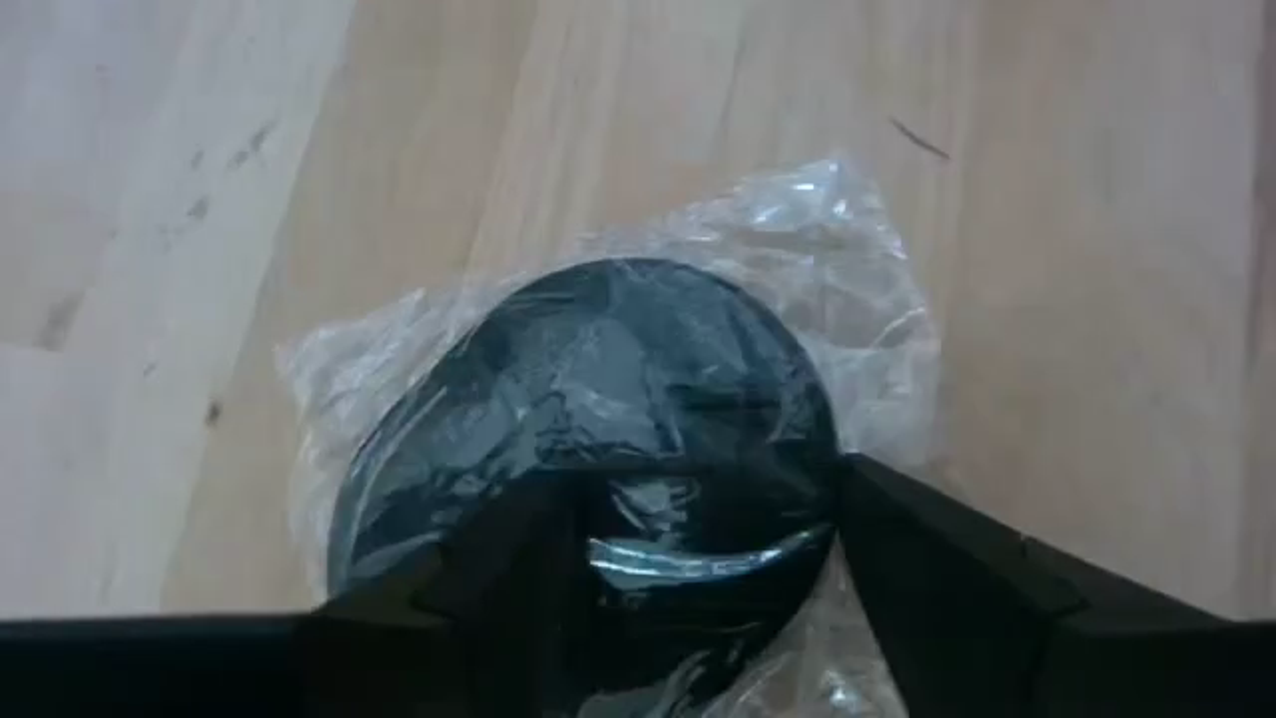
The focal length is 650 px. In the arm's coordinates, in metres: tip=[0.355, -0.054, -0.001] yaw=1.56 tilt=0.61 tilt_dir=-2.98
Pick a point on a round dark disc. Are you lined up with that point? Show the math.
Round dark disc: pixel (601, 427)
Where the gripper would land, going straight down: (703, 479)
Offset right in the picture ≈ -0.015 m
Offset up in the picture ≈ 0.008 m
Picture right, in the arm's axes = (cos(yaw), sin(yaw)) = (cos(1.56), sin(1.56)) = (0.011, 1.000)
Picture up, in the arm's axes = (-sin(yaw), cos(yaw)) = (-1.000, 0.011)
Move = offset right × picture right + offset up × picture up = -0.015 × (0.011, 1.000) + 0.008 × (-1.000, 0.011) = (-0.008, -0.015) m
New position = tip + move = (0.355, -0.054) + (-0.008, -0.015) = (0.347, -0.069) m
Length of the move = √((-0.008)² + (-0.015)²) = 0.017 m
Lined up (within 0.02 m)? 0.017 < 0.02, so yes
